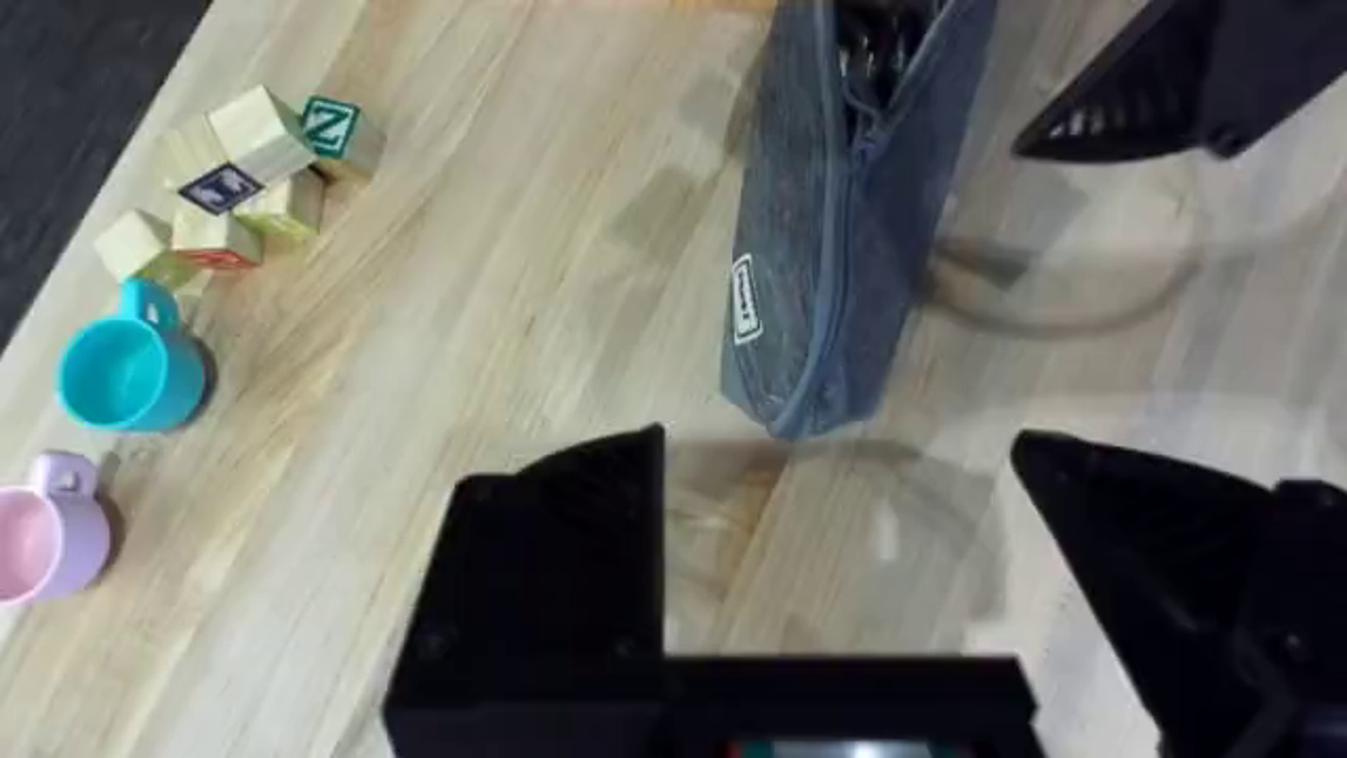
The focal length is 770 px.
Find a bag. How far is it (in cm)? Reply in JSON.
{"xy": [830, 232], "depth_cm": 29.1}
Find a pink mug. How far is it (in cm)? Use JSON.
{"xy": [51, 525], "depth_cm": 36.6}
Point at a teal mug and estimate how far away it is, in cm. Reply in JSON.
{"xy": [129, 377], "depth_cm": 39.4}
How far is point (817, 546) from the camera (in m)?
0.361
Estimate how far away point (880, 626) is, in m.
0.352
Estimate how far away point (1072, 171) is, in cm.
38.0
